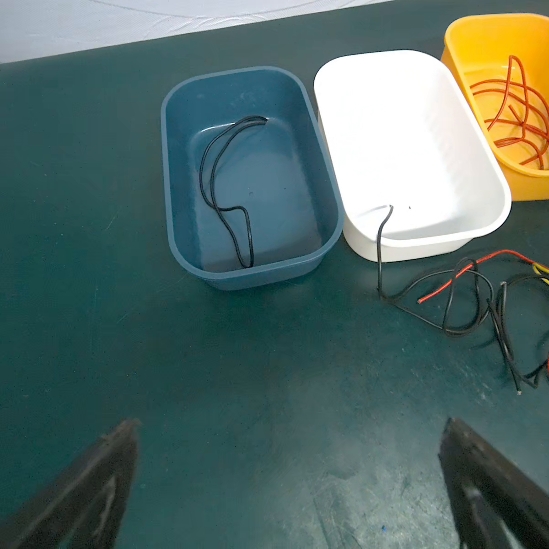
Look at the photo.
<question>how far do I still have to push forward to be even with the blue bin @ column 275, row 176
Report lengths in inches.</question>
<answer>about 12.7 in</answer>
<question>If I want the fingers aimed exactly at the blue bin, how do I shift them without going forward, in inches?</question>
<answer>left 0.3 in, then up 0.3 in</answer>
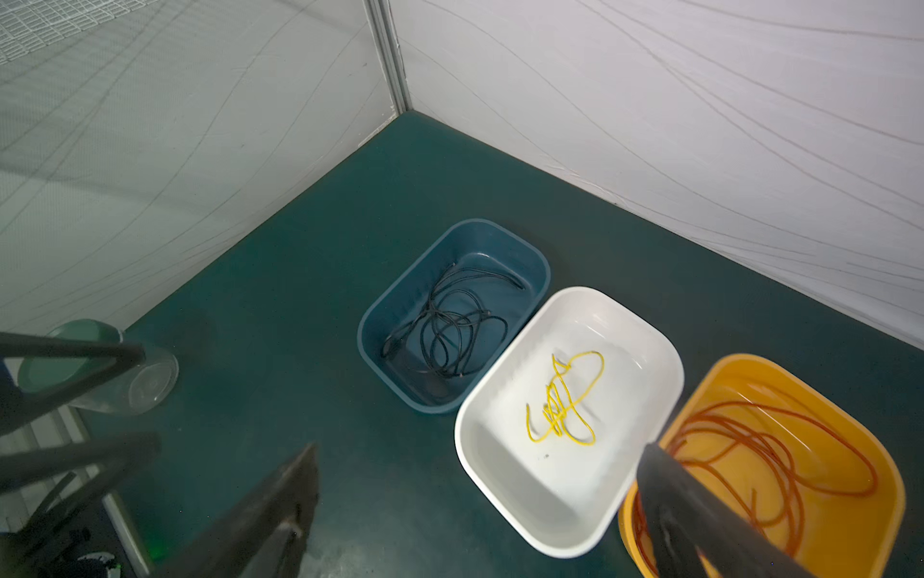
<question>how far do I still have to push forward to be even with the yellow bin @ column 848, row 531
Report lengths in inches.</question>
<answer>about 3.9 in</answer>
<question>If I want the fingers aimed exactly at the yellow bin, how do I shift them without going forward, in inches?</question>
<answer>right 13.3 in, then down 9.3 in</answer>
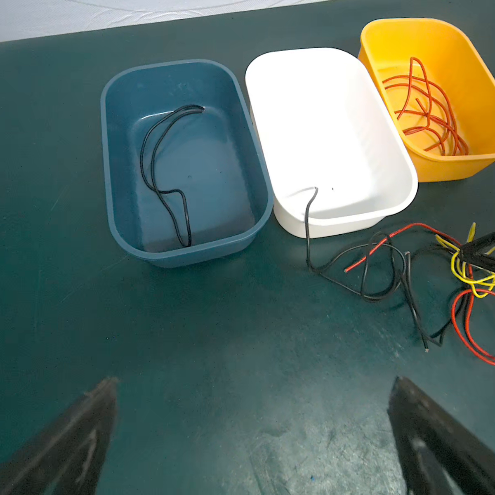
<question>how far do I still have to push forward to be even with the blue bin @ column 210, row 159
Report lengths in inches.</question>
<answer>about 12.5 in</answer>
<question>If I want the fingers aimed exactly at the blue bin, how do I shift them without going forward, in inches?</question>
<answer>left 1.9 in, then up 0.3 in</answer>
